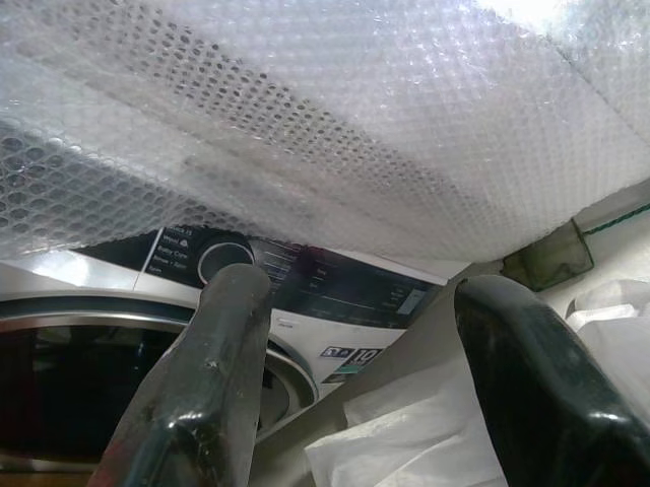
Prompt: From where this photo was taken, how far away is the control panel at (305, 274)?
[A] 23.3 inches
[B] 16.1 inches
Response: B

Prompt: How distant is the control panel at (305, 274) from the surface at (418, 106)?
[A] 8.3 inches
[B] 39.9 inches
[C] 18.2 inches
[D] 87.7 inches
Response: A

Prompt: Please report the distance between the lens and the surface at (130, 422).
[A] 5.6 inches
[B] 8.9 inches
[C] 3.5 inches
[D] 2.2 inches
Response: D

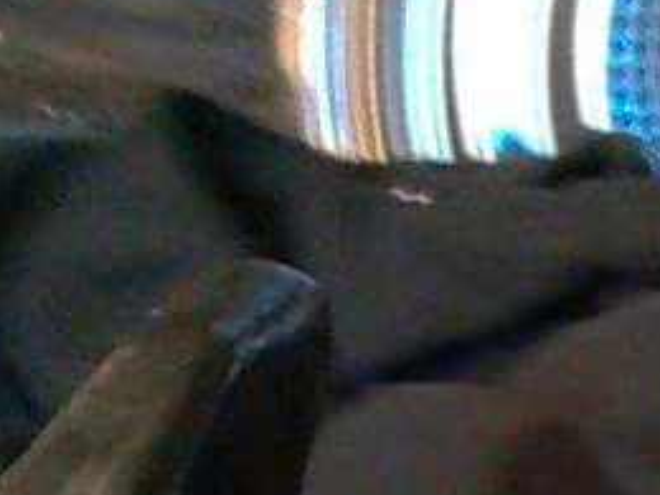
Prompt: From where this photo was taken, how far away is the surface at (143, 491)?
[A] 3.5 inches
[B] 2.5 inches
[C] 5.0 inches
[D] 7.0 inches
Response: B

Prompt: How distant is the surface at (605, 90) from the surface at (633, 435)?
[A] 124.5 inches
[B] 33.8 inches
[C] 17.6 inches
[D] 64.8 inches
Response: C

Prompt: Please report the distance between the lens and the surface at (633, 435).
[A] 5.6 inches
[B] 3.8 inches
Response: A

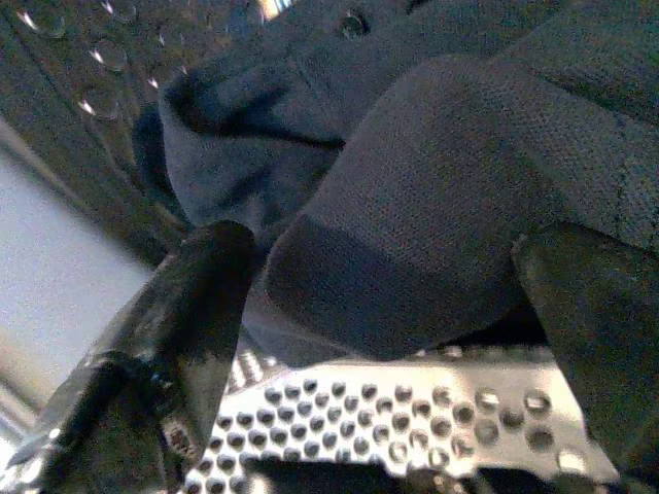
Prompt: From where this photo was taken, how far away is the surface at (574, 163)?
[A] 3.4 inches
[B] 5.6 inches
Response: A

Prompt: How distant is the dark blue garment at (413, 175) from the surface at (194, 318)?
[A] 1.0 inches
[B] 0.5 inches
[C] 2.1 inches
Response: C

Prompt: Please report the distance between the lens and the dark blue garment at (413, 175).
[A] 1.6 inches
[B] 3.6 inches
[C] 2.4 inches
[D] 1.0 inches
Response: B

